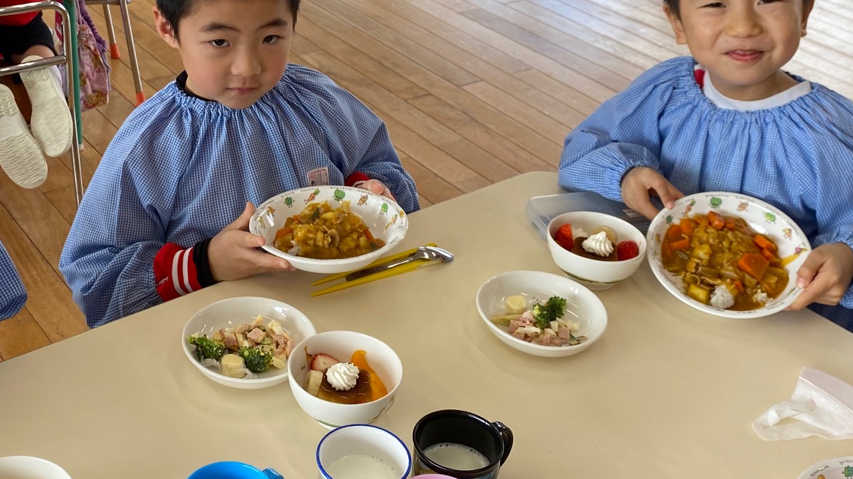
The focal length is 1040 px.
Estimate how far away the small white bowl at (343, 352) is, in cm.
108.4
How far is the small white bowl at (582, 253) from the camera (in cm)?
127.8
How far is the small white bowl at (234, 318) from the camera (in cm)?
120.0
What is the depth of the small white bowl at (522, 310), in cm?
124.5
